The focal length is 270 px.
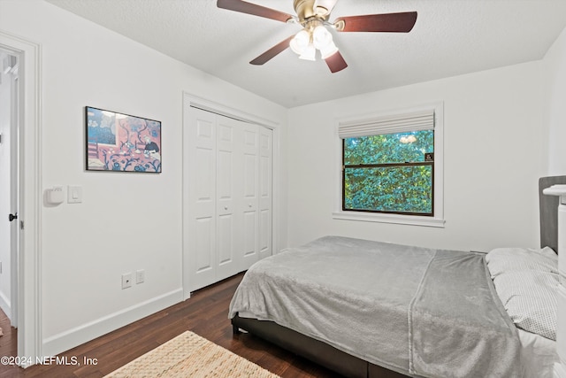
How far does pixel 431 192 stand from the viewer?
325cm

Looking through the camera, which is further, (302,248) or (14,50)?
(302,248)

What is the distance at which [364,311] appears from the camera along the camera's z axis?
1.54 m

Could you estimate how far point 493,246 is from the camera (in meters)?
2.84

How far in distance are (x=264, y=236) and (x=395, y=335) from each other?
274 centimetres

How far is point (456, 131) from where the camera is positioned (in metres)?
3.00

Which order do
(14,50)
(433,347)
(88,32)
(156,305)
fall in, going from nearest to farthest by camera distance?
1. (433,347)
2. (14,50)
3. (88,32)
4. (156,305)

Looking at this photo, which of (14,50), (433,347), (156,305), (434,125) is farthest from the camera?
(434,125)

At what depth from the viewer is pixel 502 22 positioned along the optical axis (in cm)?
199

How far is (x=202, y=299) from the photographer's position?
2.80 meters

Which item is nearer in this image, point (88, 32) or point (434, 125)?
point (88, 32)

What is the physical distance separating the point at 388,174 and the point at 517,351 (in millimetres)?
2562

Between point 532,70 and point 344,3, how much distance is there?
2.21 meters

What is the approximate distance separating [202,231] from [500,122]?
3.44 m

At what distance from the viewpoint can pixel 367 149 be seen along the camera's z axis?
3.69 metres

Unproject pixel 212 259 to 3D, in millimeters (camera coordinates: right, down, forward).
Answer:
(-848, 854, 3203)

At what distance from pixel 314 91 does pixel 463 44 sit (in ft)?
5.48

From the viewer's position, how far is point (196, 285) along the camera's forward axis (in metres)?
3.00

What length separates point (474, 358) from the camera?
1.23 m

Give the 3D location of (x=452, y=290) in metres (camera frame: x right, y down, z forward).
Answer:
(1.04, 0.62, 1.62)

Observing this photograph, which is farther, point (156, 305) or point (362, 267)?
point (156, 305)

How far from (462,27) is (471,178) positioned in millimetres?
1604

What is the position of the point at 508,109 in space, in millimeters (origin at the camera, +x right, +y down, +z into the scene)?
(2341, -825, 2750)
